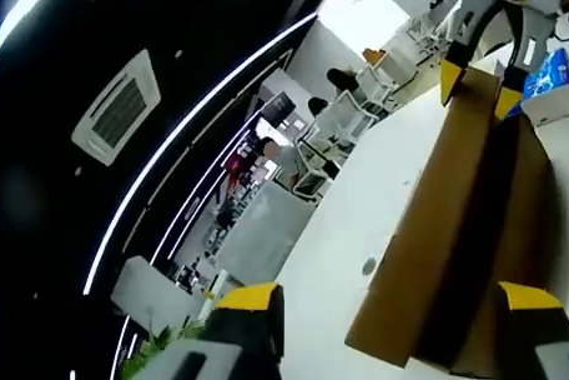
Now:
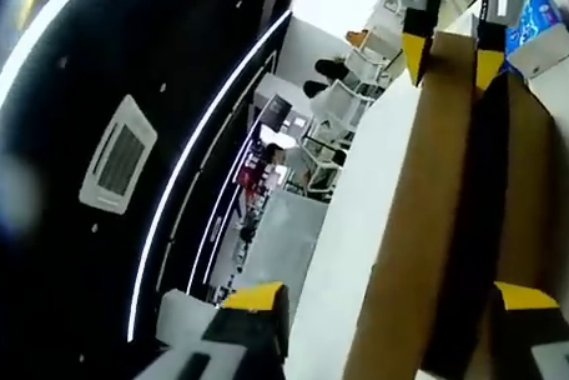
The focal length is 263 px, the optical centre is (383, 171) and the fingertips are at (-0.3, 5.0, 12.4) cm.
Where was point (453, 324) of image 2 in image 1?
[447, 316]
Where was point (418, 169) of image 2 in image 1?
[436, 175]
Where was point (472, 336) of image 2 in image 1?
[465, 327]
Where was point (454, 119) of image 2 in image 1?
[472, 140]
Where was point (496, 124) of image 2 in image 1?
[505, 155]
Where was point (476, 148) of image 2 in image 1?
[486, 167]
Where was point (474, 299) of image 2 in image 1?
[470, 295]
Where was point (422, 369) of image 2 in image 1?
[414, 356]
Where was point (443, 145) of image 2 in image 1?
[458, 160]
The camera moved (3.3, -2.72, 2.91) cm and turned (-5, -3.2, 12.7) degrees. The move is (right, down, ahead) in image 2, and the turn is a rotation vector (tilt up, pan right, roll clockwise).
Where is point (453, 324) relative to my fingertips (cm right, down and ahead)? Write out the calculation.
Match in image 1: (447, 316)
Lens distortion: too large to triangulate
Estimated depth ≈ 16.6 cm
Right of the camera ≈ 5.2 cm
Down from the camera ≈ 11.2 cm
Offset = (right, down, depth) − fingertips = (5.2, 11.2, 16.6) − (-0.3, 5.0, 12.4) = (5.5, 6.2, 4.2) cm
Is that point where the fingertips would close? no
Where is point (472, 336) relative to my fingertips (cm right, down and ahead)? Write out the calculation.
Match in image 1: (465, 327)
Lens distortion: too large to triangulate
Estimated depth ≈ 14.7 cm
Right of the camera ≈ 6.1 cm
Down from the camera ≈ 11.3 cm
Offset = (right, down, depth) − fingertips = (6.1, 11.3, 14.7) − (-0.3, 5.0, 12.4) = (6.4, 6.3, 2.3) cm
Is that point where the fingertips would close? no
